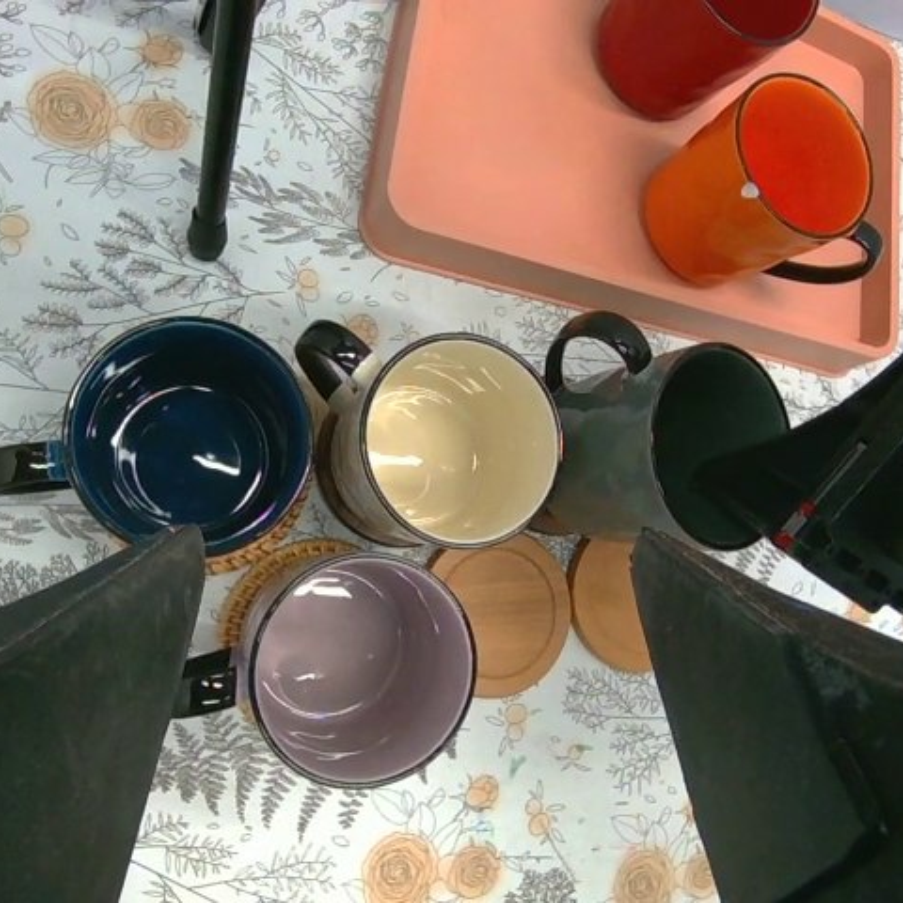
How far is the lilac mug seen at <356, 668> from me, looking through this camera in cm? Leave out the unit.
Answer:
35.7
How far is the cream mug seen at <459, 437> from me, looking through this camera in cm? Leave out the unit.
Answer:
38.3
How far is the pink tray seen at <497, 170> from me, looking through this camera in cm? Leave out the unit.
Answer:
41.1
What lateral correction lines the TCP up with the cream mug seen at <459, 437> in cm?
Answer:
right by 1.8
